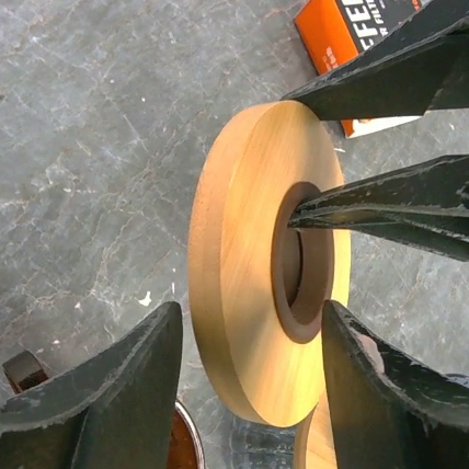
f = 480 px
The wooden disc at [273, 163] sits 49 millimeters from the gripper's fingertips.
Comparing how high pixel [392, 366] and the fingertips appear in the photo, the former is lower.
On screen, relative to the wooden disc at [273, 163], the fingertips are lower.
